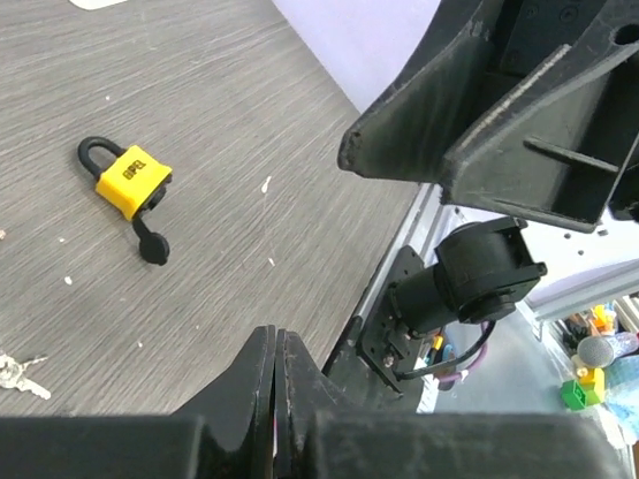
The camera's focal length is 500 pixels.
**Does moving the padlock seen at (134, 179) to the image centre require increasing its x-coordinate?**
yes

**Suppose a fan blew on the padlock from the side that faces away from the centre of the picture. Which way would it get pushed, right or left?**
right

